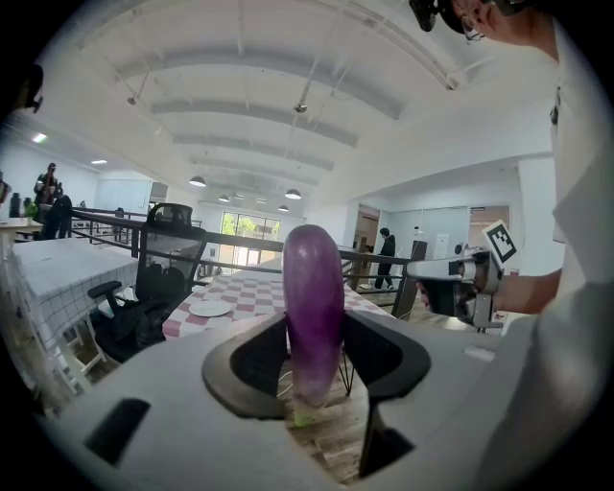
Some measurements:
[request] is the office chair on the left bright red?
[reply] No, the chair is black.
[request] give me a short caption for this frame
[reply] Gripper holding an eggplant indoors
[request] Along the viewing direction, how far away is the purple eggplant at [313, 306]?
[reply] 0.09 m.
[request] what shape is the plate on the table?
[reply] The plate is round.
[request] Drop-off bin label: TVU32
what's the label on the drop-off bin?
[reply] The drop-off bin label is TVU32.
